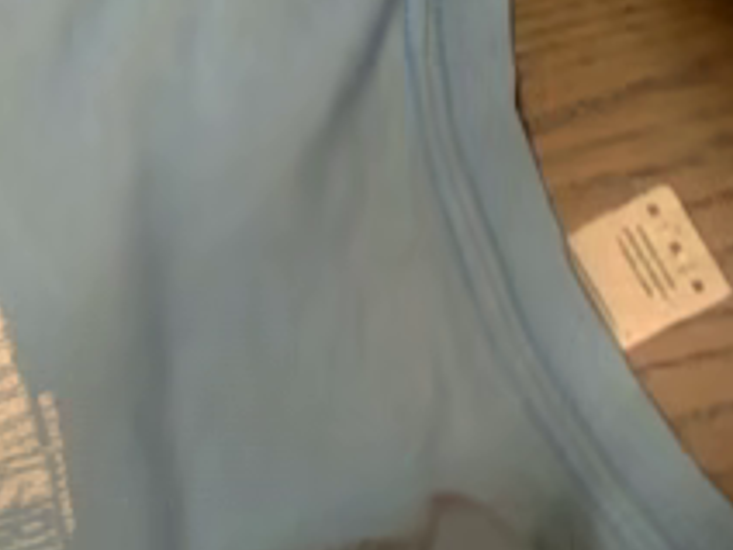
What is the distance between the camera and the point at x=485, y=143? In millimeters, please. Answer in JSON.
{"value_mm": 241}
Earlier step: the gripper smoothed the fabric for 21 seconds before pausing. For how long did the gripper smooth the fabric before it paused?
It smoothed the fabric for 21 seconds.
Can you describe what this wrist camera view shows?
A blue-grey piece of fabric with a stitched, curved edge fills most of the view, with part of a pale print at the lower left. A pale tag with dark markings sticks out past the edge on the right, over a brown wood-grain surface. The image is rather blurry.
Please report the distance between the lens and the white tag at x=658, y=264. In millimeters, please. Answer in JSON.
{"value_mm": 229}
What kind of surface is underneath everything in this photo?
A brown wood-grain surface
